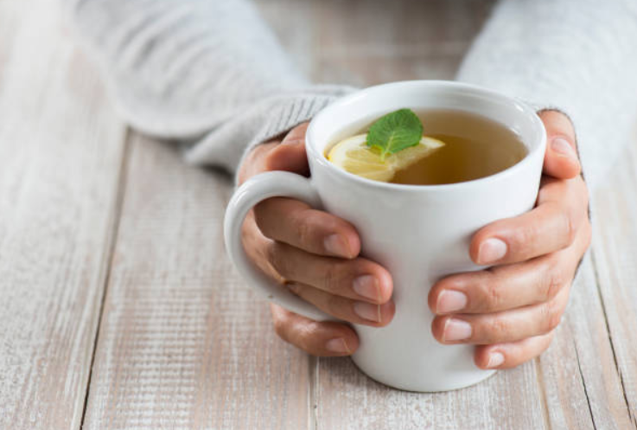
Prompt: Please determine how far apart the mint sprig @ (395,131) and the white ceramic mug @ (403,226) are. In cm, please.
Response: Roughly 5.3 centimeters in a straight line.

Prompt: I'm wondering how far the lemon slice @ (372,159) is from the spot at (372,197). In cm, please.
Response: Just about 4.0 centimeters.

Prompt: What depth does the camera see the lemon slice @ (372,159) at in cm?
Response: Estimated at 45.8 centimeters.

Prompt: Give the depth of the mint sprig @ (395,131) relative to the camera. In cm, please.
Response: That's 46.1 centimeters.

